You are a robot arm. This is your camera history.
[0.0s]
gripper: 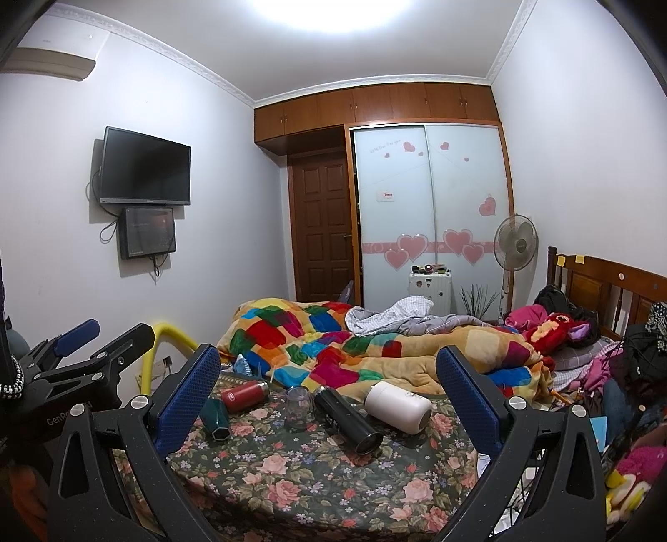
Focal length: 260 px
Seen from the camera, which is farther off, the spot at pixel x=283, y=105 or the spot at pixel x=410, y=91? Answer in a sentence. As for the spot at pixel x=283, y=105 and the spot at pixel x=410, y=91, the farther away is the spot at pixel x=283, y=105.
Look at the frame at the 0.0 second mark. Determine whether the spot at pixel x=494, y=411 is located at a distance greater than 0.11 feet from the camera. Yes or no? yes
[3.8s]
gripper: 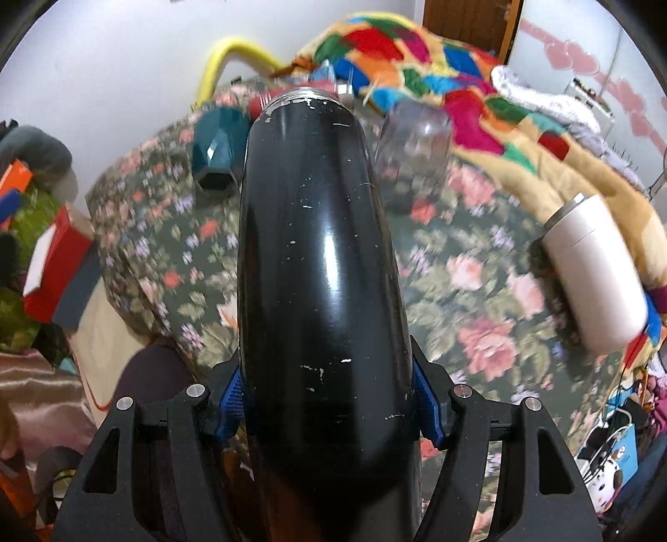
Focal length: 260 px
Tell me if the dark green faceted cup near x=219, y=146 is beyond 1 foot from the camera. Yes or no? no
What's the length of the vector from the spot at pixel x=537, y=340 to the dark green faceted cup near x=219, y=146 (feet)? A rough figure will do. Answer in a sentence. The 3D distance between the spot at pixel x=537, y=340 and the dark green faceted cup near x=219, y=146 comes to 1 foot.
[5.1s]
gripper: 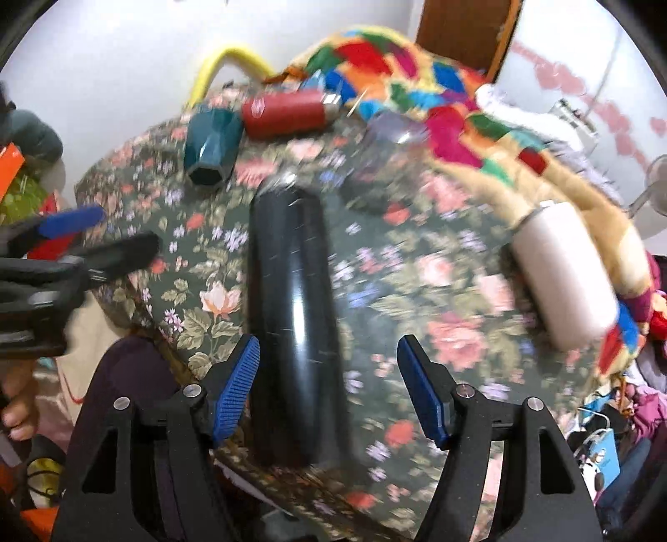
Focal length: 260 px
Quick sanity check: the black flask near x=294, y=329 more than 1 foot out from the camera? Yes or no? no
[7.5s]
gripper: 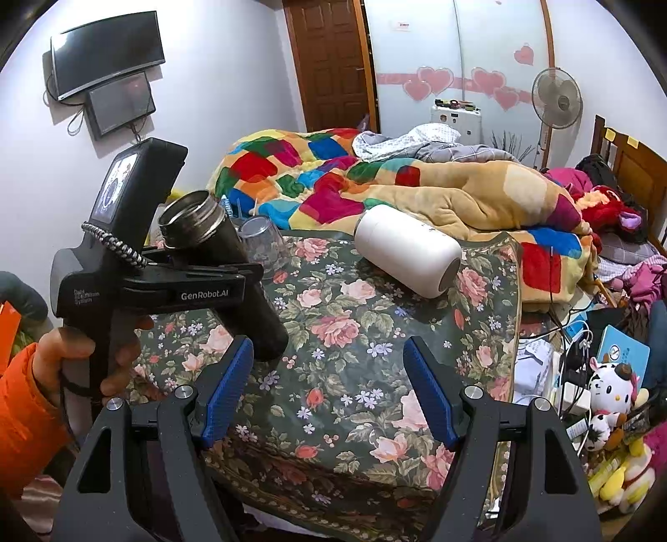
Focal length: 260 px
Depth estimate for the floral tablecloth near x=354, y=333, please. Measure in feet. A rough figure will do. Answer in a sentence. Looking through the camera, the floral tablecloth near x=354, y=333 is about 1 foot away.
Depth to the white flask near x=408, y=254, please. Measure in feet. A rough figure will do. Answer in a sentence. In this image, the depth of the white flask near x=408, y=254 is roughly 1 foot.
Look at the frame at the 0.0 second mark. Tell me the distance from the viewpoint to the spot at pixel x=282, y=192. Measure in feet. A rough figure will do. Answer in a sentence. The z-distance from the camera to the spot at pixel x=282, y=192 is 10 feet.
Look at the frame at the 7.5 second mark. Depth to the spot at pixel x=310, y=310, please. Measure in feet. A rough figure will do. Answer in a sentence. Seen from the camera, the spot at pixel x=310, y=310 lies at a depth of 1 foot.
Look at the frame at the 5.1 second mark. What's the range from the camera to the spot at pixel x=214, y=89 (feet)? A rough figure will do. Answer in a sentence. The camera sees the spot at pixel x=214, y=89 at a depth of 3 feet.
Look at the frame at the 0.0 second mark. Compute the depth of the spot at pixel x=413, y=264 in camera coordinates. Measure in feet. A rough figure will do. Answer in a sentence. Relative to the camera, the spot at pixel x=413, y=264 sits at a depth of 7 feet.
